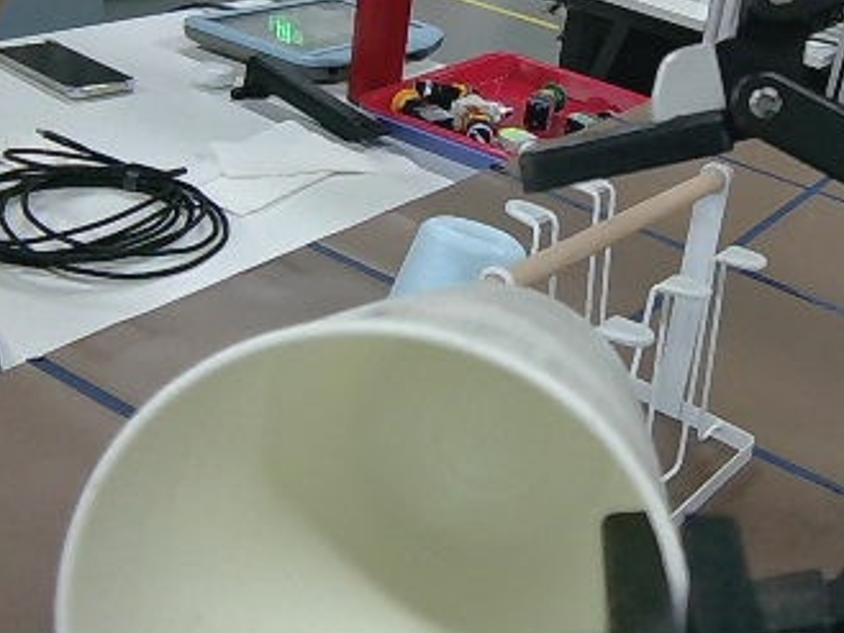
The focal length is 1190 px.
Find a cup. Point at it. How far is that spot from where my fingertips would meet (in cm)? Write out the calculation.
Where the fingertips would meet: at (688, 587), depth ≈ 16.0 cm
Cup: at (360, 503), depth ≈ 21.0 cm
Ahead = object depth - fingertip depth = 21.0 - 16.0 = 5.0 cm
Right of the fingertips ≈ -5.4 cm
Down from the fingertips ≈ 0.3 cm
Straight-line distance = sqrt(ahead^2 + right^2 + down^2) = sqrt(5.0^2 + (-5.4)^2 + 0.3^2) = 7.4 cm
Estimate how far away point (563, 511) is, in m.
0.209
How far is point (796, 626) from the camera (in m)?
0.205
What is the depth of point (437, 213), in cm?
99.5
